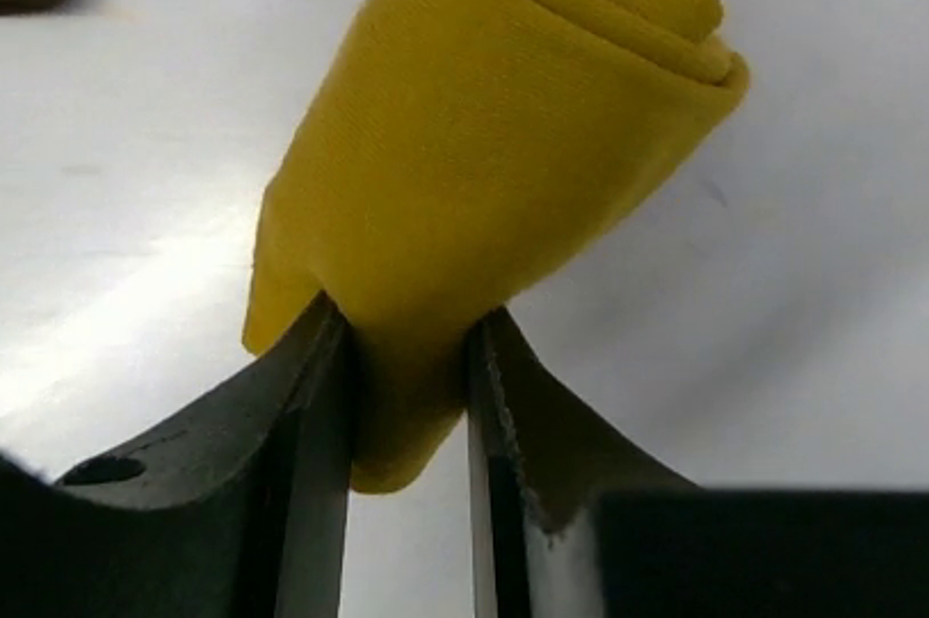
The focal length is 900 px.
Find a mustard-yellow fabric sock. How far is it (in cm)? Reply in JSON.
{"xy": [526, 83], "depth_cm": 11.5}
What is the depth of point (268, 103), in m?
0.241
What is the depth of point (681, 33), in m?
0.119
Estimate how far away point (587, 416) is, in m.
0.093
